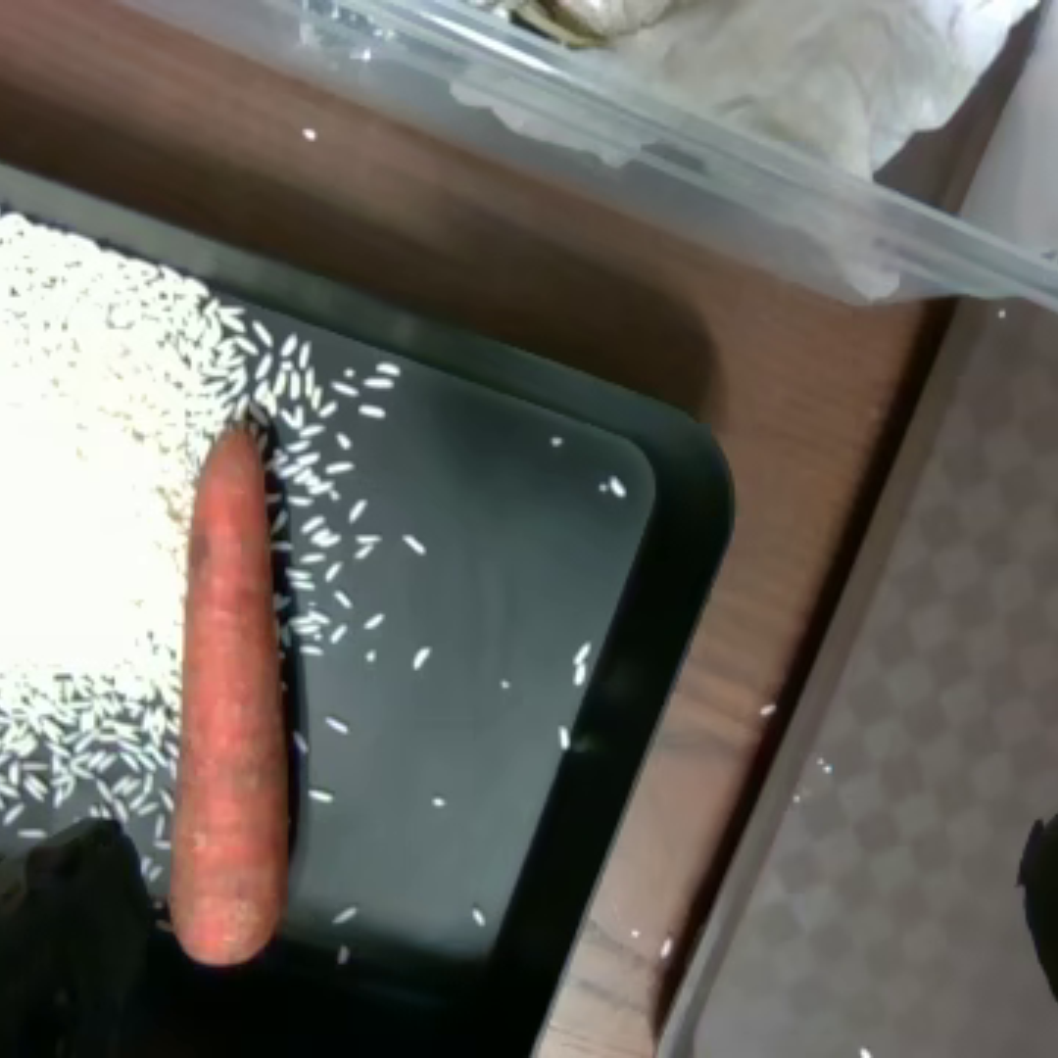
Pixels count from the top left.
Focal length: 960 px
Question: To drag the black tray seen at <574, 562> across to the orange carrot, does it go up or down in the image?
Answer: down

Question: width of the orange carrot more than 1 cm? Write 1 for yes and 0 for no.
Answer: 1

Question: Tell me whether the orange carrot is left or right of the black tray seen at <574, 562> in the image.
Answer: left

